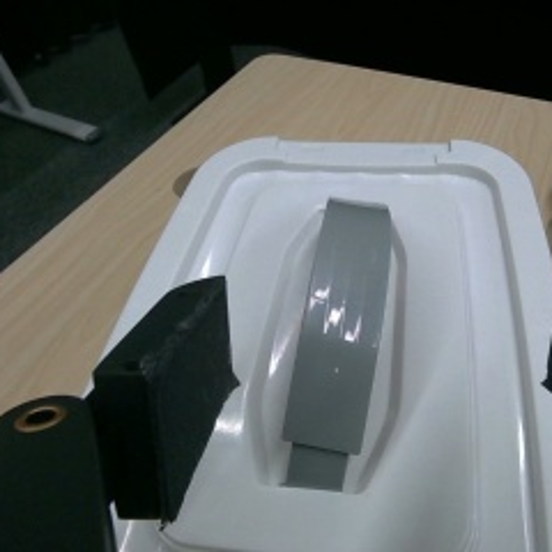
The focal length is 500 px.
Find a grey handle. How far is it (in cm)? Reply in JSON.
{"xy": [343, 323], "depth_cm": 15.3}
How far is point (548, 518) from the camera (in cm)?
14.1
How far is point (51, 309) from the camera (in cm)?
37.6
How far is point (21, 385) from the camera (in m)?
0.333
